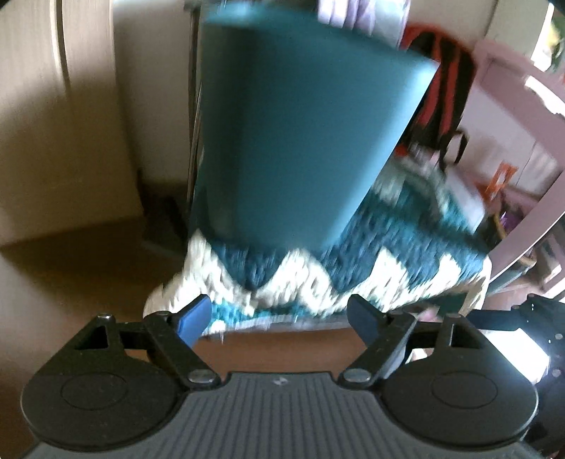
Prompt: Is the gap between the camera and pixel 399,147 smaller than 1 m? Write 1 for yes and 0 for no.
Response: 1

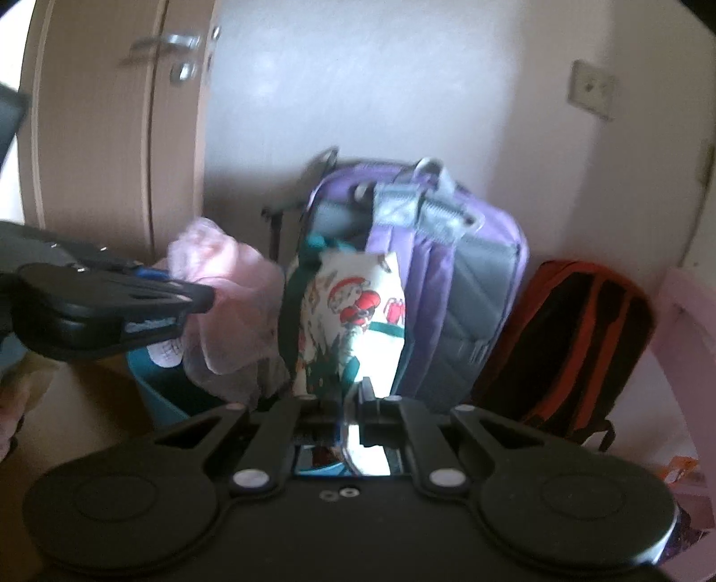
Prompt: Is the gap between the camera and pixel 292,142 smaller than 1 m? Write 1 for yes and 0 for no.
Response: 1

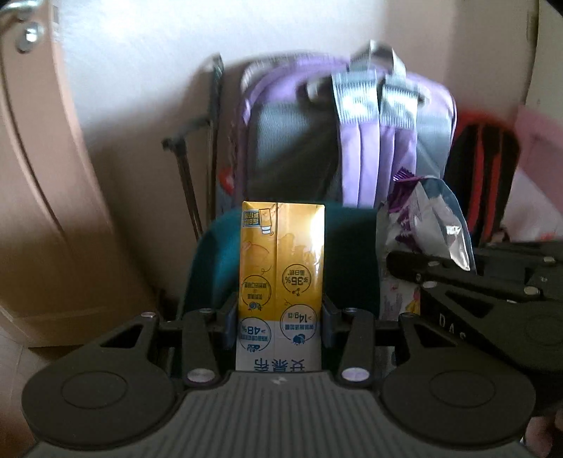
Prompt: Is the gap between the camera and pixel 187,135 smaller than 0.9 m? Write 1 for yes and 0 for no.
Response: 1

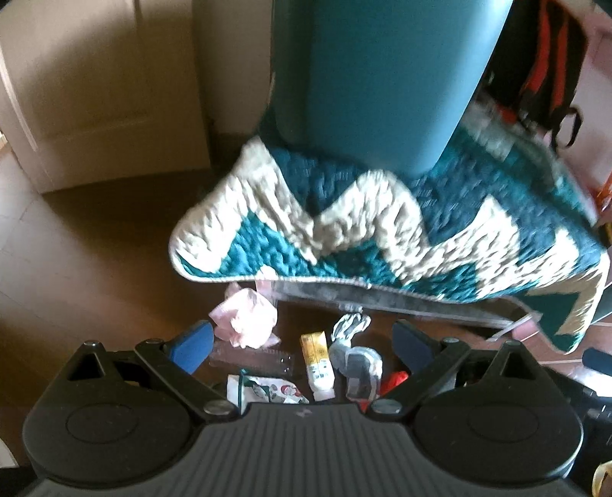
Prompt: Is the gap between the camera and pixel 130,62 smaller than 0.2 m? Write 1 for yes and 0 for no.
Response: 0

